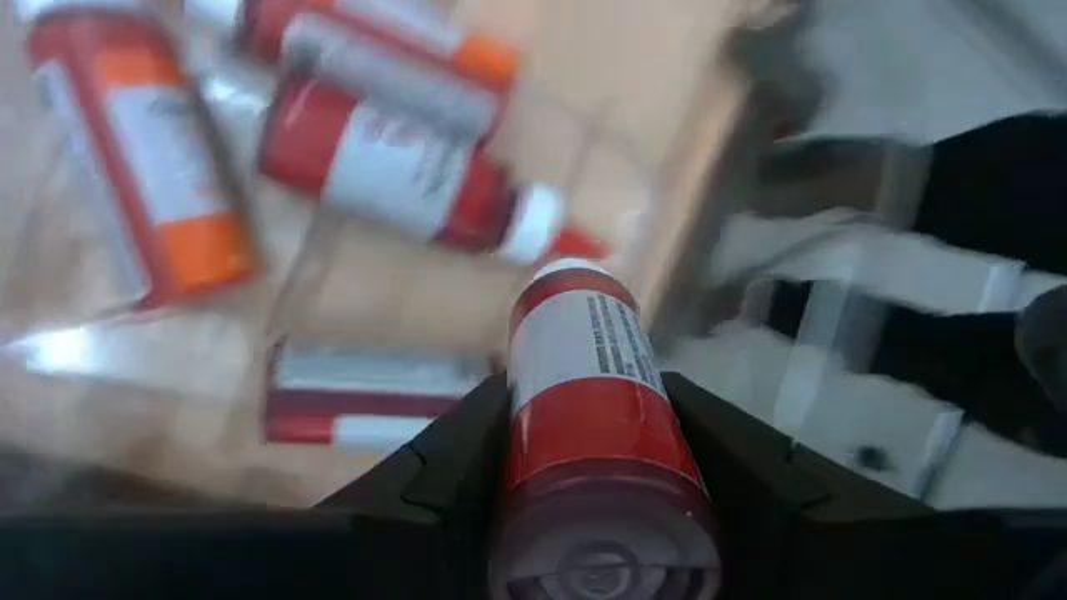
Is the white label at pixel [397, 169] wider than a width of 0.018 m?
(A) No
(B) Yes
(B) Yes
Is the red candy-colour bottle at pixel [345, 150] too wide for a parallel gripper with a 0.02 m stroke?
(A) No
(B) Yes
(B) Yes
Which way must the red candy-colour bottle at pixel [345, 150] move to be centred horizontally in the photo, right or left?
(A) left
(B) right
(B) right
